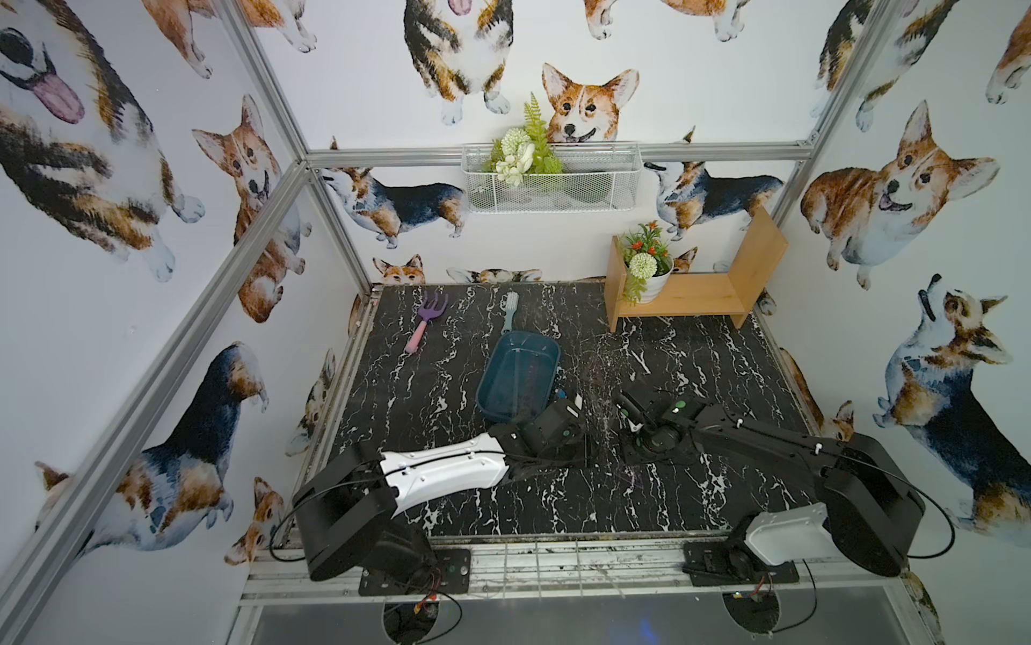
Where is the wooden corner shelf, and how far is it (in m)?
(752, 260), 1.076 m
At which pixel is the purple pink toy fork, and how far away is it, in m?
(428, 312), 1.175 m
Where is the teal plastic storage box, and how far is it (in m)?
(518, 374), 1.029 m
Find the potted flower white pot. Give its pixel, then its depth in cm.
(648, 259), 96.1 cm
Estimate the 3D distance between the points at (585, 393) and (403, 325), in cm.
55.0
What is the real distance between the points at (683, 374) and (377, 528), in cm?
81.2
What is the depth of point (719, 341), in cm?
110.5
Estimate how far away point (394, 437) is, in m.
0.930
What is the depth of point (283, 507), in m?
0.864
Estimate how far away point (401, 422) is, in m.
0.954
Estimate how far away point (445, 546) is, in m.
0.786
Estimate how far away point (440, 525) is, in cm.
81.2
